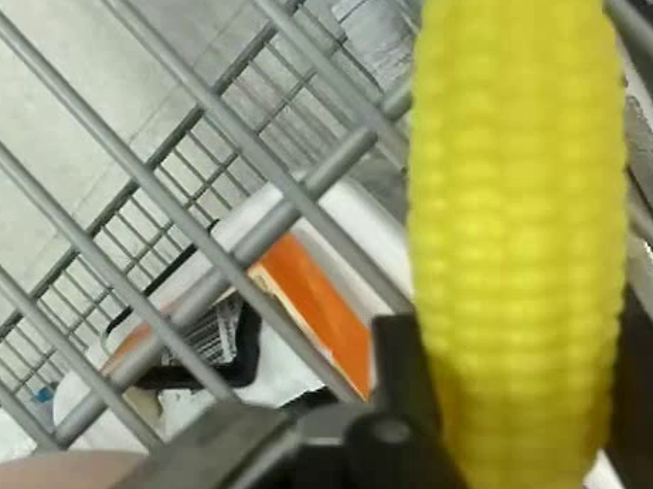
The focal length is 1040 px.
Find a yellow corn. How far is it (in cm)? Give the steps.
Pixel: (519, 192)
Edges: (407, 226), (628, 213)
Apparent span = sqrt((628 - 407)^2 + (226 - 213)^2) = 221 px
Real span ≈ 3.2 cm
Distance from the camera = focal length * real span / apparent span = 1040 * 3.2 / 221 = 15.1 cm
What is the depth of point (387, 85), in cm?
74.1
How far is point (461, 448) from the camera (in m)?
0.158
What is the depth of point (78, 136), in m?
1.002
